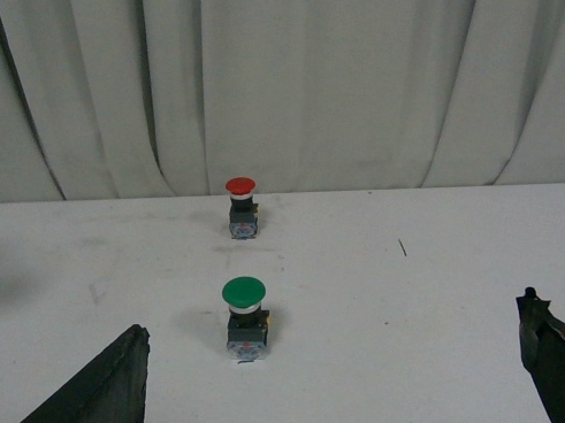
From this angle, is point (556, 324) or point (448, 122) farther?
point (448, 122)

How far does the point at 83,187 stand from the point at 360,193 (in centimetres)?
43.1

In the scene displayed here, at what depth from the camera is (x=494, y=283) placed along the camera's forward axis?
52.5 cm

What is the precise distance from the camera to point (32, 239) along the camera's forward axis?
2.051ft

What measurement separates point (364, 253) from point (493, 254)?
0.161 m

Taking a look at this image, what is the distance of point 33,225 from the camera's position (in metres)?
0.659

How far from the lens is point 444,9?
590mm

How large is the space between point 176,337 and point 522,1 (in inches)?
22.69

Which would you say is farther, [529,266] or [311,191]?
[311,191]

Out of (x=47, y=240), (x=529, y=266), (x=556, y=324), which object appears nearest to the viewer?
(x=556, y=324)

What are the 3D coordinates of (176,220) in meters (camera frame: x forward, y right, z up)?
(0.662, -0.153, -0.013)

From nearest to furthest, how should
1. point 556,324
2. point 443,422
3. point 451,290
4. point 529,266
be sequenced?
point 556,324, point 443,422, point 451,290, point 529,266

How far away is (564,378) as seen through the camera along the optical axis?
0.087 m

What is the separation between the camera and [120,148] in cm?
66.0

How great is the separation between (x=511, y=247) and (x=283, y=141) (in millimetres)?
337

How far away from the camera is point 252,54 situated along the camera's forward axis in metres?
0.593

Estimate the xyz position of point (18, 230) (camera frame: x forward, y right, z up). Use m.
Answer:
(0.647, -0.376, -0.027)

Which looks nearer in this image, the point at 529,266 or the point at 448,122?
the point at 529,266

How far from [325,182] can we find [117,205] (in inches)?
12.71

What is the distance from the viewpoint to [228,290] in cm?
40.5

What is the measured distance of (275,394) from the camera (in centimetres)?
39.7

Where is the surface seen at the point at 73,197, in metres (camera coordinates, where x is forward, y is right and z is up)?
(0.716, -0.329, 0.022)

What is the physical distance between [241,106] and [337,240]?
0.739ft
